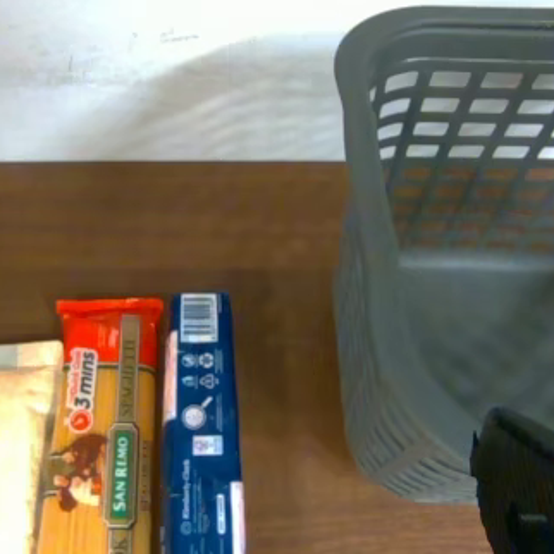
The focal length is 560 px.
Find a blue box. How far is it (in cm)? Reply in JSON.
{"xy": [203, 529], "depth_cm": 38.4}
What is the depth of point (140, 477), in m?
0.450
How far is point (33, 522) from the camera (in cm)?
43.7
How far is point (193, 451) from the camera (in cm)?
41.4
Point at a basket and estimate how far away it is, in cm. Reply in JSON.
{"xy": [542, 289], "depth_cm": 54.0}
